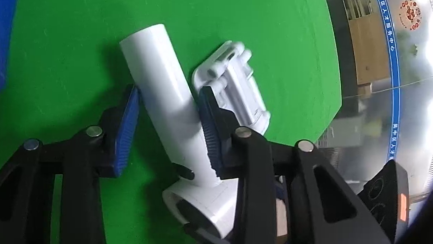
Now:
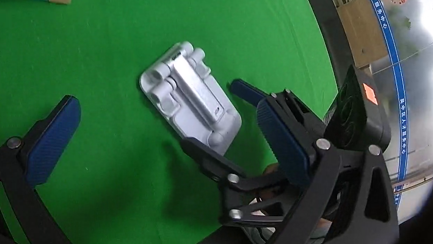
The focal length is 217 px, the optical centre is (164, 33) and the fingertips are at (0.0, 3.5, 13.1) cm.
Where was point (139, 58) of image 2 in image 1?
[191, 52]
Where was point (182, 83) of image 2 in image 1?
[232, 83]
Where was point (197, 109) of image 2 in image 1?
[239, 109]
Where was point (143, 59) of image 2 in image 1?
[194, 53]
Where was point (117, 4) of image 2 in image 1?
out of view
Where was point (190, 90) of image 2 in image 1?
[237, 91]
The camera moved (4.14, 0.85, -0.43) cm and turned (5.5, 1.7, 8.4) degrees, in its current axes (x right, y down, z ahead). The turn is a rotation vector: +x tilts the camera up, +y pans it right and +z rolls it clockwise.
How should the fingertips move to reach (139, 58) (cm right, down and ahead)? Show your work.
Match in image 1: (191, 52)
Lens distortion: small
With the camera's turn undone = (191, 52) rotated by (-5.5, -1.7, -8.4) degrees = (189, 69)
Parallax in x = 189 - 139 = 50 px
Pixels from centre = 189 - 164 = 25 px
Depth = (focal length × move right - pixels from centre × move ahead) / parallax = (217 × 4.14 - 25 × (-0.43)) / 50 = (898.38 - (-10.75)) / 50 = 909.13 / 50 = 18.2 cm
Right of the camera = (x - centre x) × depth / focal length = (139 - 164) × 18.2 / 217 = -2.1 cm
Down from the camera = (y - centre y) × depth / focal length = (58 - 33) × 18.2 / 217 = 2.1 cm
From the fingertips = (right, down, depth) - fingertips = (-2.1, 2.1, 18.2) - (0.0, 3.5, 13.1) = (-2.1, -1.4, 5.1) cm
Between the fingers? no
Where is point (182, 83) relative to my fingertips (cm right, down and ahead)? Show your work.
Match in image 1: (232, 83)
Lens distortion: small
With the camera's turn undone = (232, 83) rotated by (-5.5, -1.7, -8.4) degrees = (235, 95)
Parallax in x = 235 - 182 = 53 px
Pixels from centre = 235 - 164 = 71 px
Depth = (focal length × move right - pixels from centre × move ahead) / parallax = (217 × 4.14 - 71 × (-0.43)) / 53 = (898.38 - (-30.53)) / 53 = 928.91 / 53 = 17.5 cm
Right of the camera = (x - centre x) × depth / focal length = (182 - 164) × 17.5 / 217 = 1.5 cm
Down from the camera = (y - centre y) × depth / focal length = (83 - 33) × 17.5 / 217 = 4.0 cm
From the fingertips = (right, down, depth) - fingertips = (1.5, 4.0, 17.5) - (0.0, 3.5, 13.1) = (1.5, 0.5, 4.4) cm
Between the fingers? no
